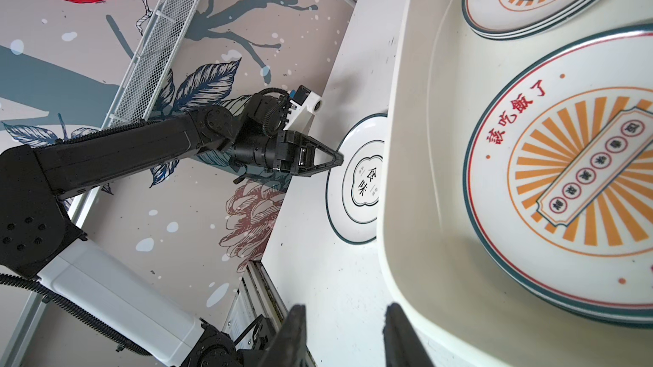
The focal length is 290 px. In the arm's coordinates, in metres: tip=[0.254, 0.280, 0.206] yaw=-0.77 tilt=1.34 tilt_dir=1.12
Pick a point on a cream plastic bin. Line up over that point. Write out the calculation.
Cream plastic bin: pixel (588, 365)
Where the gripper would land: (521, 351)
Gap right in the picture ≈ 0.020 m
Gap up in the picture ≈ -0.007 m
Picture right, in the arm's axes = (cos(yaw), sin(yaw)) = (cos(-0.77), sin(-0.77)) = (0.718, -0.696)
Picture up, in the arm's axes = (-sin(yaw), cos(yaw)) = (0.696, 0.718)
Move = gap right * picture right + gap up * picture up = 0.020 * (0.718, -0.696) + (-0.007) * (0.696, 0.718) = (0.009, -0.019) m
Goal = tip + move = (0.254, 0.280) + (0.009, -0.019) = (0.263, 0.261) m
Distance to move = sqrt(0.009^2 + (-0.019)^2) = 0.021 m
Lined up already (within 0.02 m)? 0.021 >= 0.02, so no
